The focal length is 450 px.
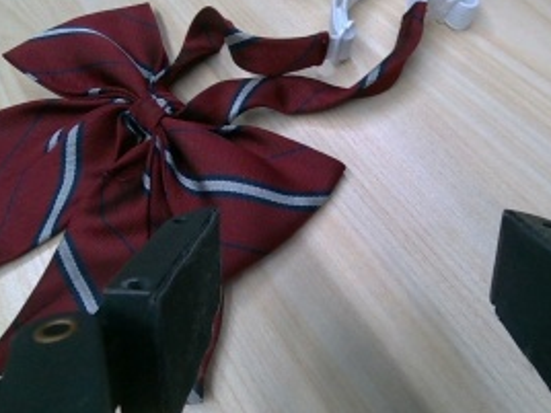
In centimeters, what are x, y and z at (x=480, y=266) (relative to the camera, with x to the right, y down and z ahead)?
(6.2, 1.8, 13.0)

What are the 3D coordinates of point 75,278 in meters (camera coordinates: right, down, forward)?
(-0.065, 0.023, 0.152)

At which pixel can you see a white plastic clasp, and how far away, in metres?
[457,11], 0.165 metres

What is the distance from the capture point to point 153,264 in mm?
74

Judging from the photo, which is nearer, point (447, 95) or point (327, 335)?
point (327, 335)

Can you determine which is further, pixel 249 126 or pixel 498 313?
pixel 249 126

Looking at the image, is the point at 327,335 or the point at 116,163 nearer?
the point at 327,335

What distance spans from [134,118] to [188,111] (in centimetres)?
1.9

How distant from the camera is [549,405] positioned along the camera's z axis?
4.46 inches

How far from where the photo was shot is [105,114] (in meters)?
0.16

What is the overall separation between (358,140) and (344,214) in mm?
28

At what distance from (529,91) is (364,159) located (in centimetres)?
6.4

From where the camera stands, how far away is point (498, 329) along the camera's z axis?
0.403 ft

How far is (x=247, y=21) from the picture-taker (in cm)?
18.9

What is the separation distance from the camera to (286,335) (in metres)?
0.13

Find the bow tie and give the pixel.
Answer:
(116, 163)

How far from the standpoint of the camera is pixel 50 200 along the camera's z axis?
165mm

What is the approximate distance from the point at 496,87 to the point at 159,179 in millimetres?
123

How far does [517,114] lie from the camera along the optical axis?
14.8 centimetres
